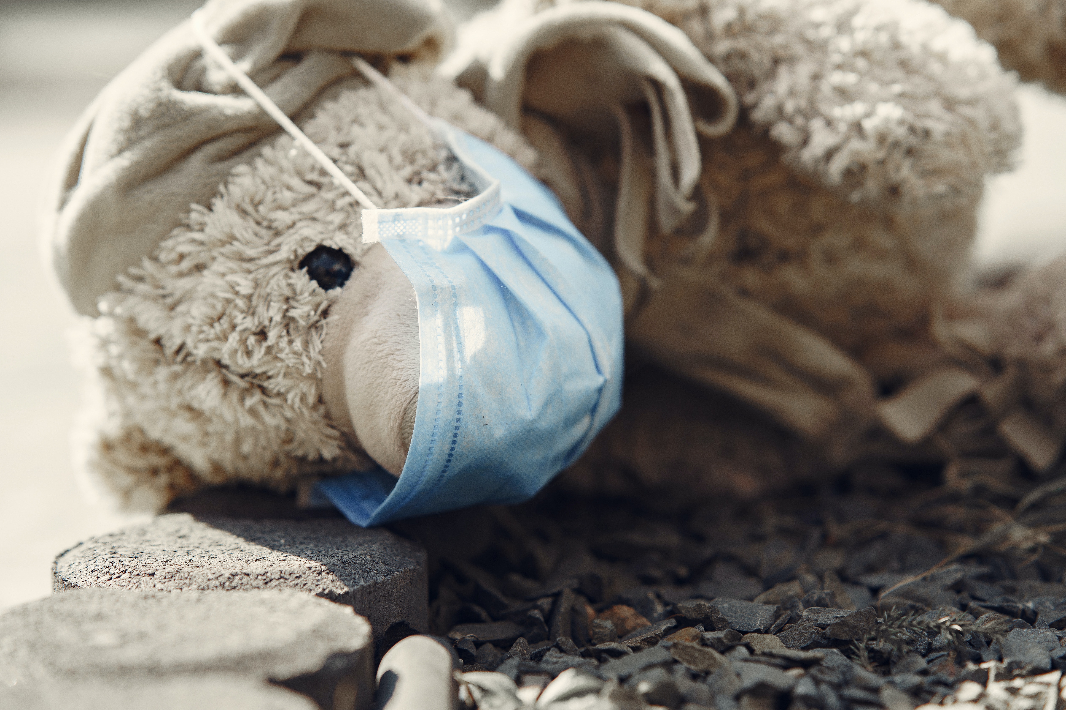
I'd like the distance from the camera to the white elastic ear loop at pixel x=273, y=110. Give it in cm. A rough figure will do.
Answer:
39
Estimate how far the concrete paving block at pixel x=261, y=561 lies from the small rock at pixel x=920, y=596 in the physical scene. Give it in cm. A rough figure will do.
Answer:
25
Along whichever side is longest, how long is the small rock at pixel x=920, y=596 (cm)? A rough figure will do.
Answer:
3
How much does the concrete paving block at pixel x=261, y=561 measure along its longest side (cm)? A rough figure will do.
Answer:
13
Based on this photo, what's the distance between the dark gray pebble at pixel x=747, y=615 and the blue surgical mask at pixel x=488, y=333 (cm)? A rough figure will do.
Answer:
14
